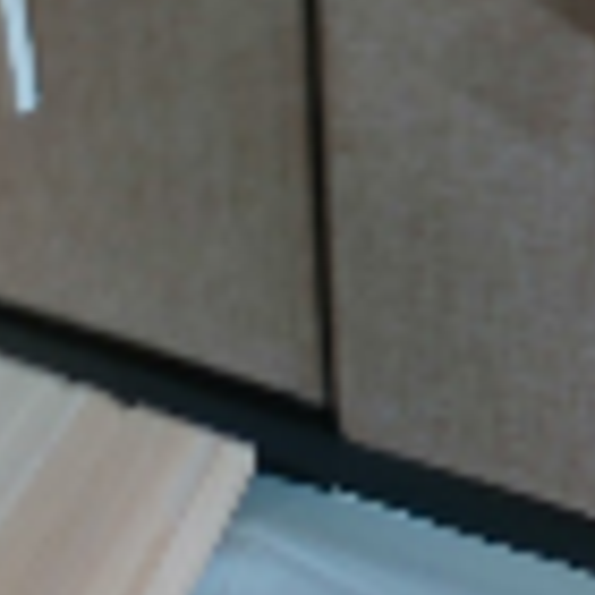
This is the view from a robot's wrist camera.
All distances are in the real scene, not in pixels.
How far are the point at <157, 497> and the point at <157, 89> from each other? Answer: Close to 40.6 cm.
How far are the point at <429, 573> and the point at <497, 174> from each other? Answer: Close to 57.5 cm.
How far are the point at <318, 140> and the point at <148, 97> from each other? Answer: Close to 7.1 cm.
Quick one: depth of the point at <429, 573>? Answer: Estimated at 86.0 cm.
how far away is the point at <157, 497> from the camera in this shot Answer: About 74.7 cm.
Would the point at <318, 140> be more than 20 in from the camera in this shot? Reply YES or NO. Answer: NO
